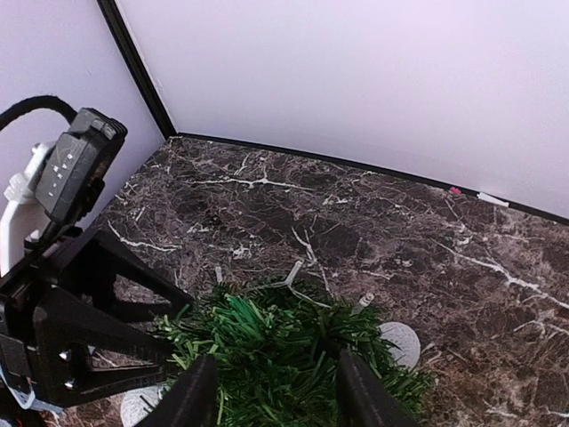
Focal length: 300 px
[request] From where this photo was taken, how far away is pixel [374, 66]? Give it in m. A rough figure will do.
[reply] 0.42 m
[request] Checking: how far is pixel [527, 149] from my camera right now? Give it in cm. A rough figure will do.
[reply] 37 cm
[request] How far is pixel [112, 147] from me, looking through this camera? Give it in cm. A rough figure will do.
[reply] 13 cm
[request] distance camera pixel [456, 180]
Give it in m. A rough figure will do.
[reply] 0.50 m
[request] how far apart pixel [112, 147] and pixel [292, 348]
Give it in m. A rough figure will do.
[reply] 0.12 m
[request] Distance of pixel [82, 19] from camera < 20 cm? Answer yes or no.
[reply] no
